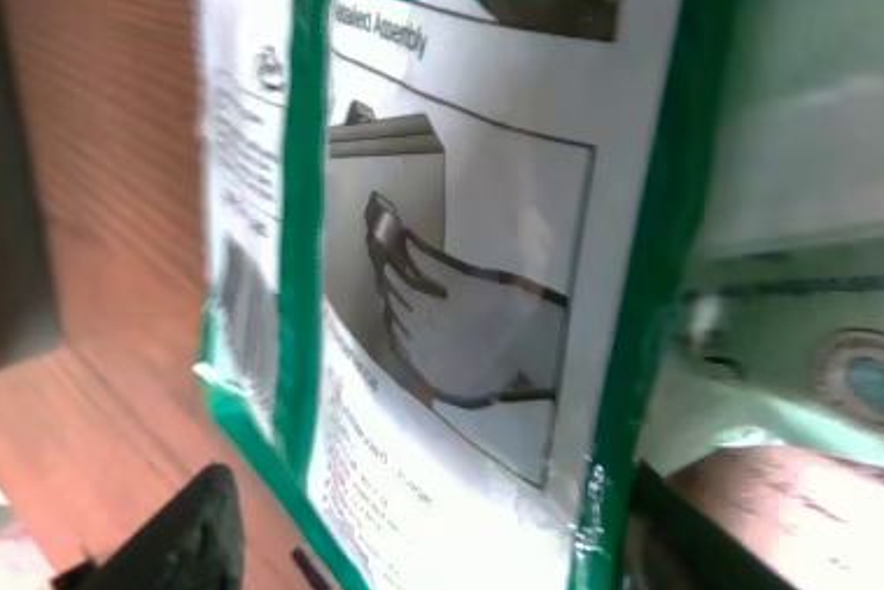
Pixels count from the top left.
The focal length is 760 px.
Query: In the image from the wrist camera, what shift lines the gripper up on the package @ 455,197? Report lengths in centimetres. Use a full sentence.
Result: In the plane normal to the approach direction, the tool must move to align with the package @ 455,197 by 0.7 centimetres right and 3.6 centimetres up.
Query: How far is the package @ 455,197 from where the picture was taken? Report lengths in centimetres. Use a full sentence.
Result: Along the camera's viewing axis, the package @ 455,197 is 9.7 centimetres out.
